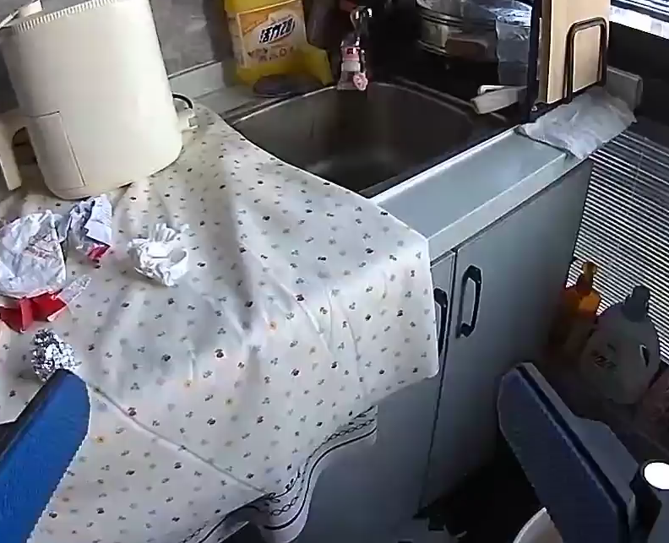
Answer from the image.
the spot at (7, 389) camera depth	0.396m.
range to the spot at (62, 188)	0.615m.
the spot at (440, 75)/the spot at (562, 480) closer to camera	The spot at (562, 480).
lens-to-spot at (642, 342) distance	0.853m.
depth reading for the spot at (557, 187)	0.684m.
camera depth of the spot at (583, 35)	0.622m.
